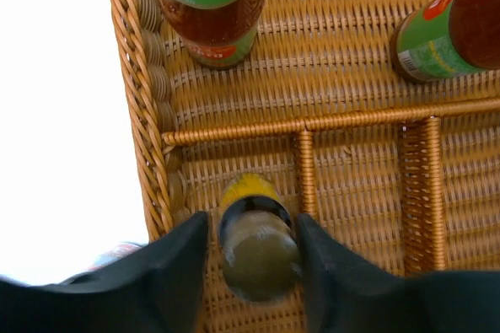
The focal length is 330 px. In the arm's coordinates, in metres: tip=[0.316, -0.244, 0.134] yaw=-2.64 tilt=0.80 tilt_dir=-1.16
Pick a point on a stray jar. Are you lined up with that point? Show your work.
Stray jar: pixel (261, 255)
Where the gripper would land, going straight down: (251, 219)
Gap right in the picture ≈ 0.001 m
Gap up in the picture ≈ -0.004 m
Picture right, in the arm's axes = (cos(yaw), sin(yaw)) = (cos(-2.64), sin(-2.64)) = (-0.877, -0.481)
Picture up, in the arm's axes = (-sin(yaw), cos(yaw)) = (0.481, -0.877)
Move = gap right · picture right + gap up · picture up = 0.001 · (-0.877, -0.481) + (-0.004) · (0.481, -0.877) = (-0.003, 0.003) m
New position = tip + move = (0.316, -0.244) + (-0.003, 0.003) = (0.313, -0.241) m
Distance to move = √((-0.003)² + 0.003²) = 0.004 m
Lined up (within 0.02 m)? 0.004 < 0.02, so yes
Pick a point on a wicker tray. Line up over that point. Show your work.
Wicker tray: pixel (418, 175)
Where the gripper would land, going straight down: (251, 219)
Gap right in the picture ≈ 0.124 m
Gap up in the picture ≈ 0.013 m
Picture right, in the arm's axes = (cos(yaw), sin(yaw)) = (cos(-2.64), sin(-2.64)) = (-0.877, -0.481)
Picture up, in the arm's axes = (-sin(yaw), cos(yaw)) = (0.481, -0.877)
Move = gap right · picture right + gap up · picture up = 0.124 · (-0.877, -0.481) + 0.013 · (0.481, -0.877) = (-0.102, -0.071) m
New position = tip + move = (0.316, -0.244) + (-0.102, -0.071) = (0.214, -0.315) m
Distance to move = √((-0.102)² + (-0.071)²) = 0.124 m
Lined up to begin with (within 0.02 m)? 0.124 ≥ 0.02, so no
